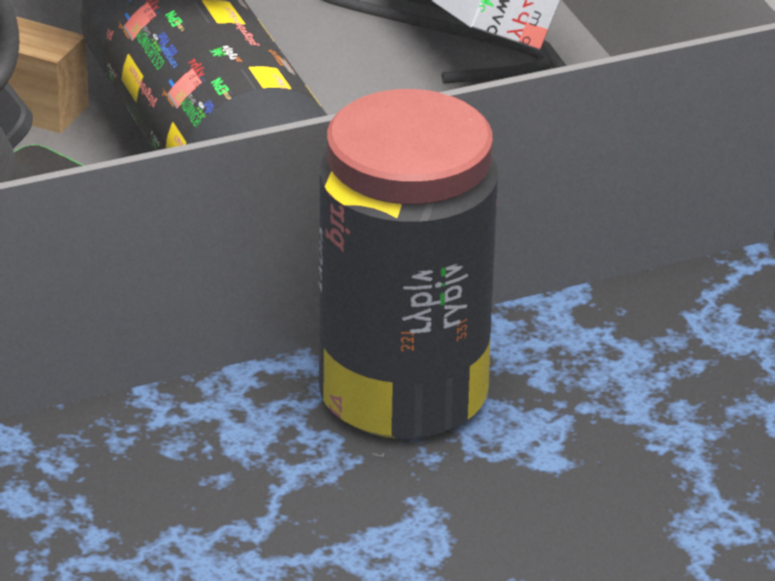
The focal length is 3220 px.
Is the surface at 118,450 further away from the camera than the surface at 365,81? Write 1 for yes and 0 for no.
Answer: 0
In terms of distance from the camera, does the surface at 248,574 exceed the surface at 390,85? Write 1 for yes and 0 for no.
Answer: 0
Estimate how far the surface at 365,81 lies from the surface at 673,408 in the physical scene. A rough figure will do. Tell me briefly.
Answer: 0.3 metres or so.
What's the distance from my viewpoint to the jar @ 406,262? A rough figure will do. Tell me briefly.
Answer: Looks like 1.3 metres.
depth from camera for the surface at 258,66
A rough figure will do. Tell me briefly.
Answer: Its depth is about 1.5 metres.
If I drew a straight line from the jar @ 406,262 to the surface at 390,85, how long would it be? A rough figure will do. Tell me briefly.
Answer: Estimated: 0.3 metres.
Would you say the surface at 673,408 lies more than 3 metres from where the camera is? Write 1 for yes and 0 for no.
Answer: 0
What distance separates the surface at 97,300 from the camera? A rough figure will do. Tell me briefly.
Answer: Approximately 1.4 metres.
